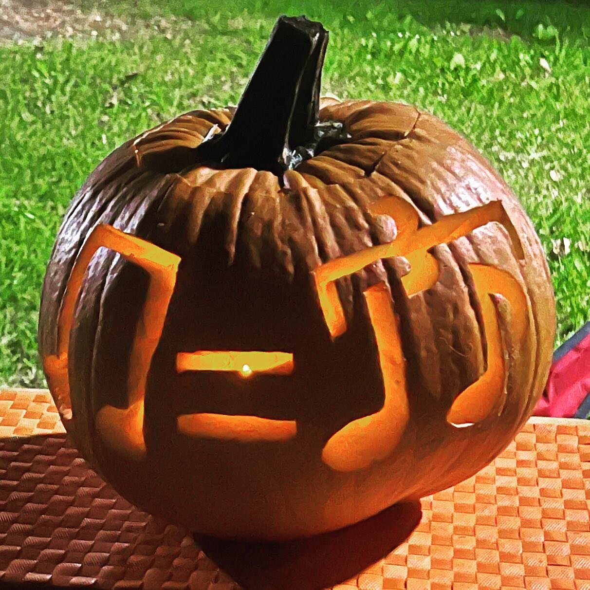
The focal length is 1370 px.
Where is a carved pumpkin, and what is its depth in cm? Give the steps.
Pixel: (294, 307)
Edge pixels: (42, 353), (545, 265)
Size in the image = sqrt((545 - 42)**2 + (353 - 265)**2) = 511 px
Physical size ~ 26.1 cm
Depth = focal length * physical size / size in the image = 1370 * 26.1 / 511 = 70.0 cm
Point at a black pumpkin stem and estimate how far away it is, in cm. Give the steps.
Pixel: (278, 104)
Edge pixels: (248, 167), (317, 23)
Size in the image = sqrt((317 - 248)**2 + (167 - 23)**2) = 160 px
Physical size ~ 8.4 cm
Depth = focal length * physical size / size in the image = 1370 * 8.4 / 160 = 71.9 cm
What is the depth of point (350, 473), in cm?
69.8
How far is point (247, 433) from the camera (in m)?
0.687
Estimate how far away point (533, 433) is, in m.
0.853
